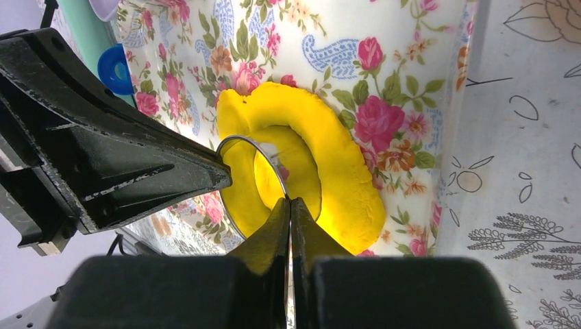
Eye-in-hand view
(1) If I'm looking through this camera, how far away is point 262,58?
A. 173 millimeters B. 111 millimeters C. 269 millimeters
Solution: A
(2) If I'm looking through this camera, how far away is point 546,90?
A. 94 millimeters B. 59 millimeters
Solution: A
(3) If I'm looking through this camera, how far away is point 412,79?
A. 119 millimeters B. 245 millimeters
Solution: A
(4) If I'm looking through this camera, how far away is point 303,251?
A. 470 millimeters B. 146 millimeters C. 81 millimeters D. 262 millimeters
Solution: C
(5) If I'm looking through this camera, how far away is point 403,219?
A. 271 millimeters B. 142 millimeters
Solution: B
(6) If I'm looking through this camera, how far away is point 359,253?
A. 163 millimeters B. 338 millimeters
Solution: A
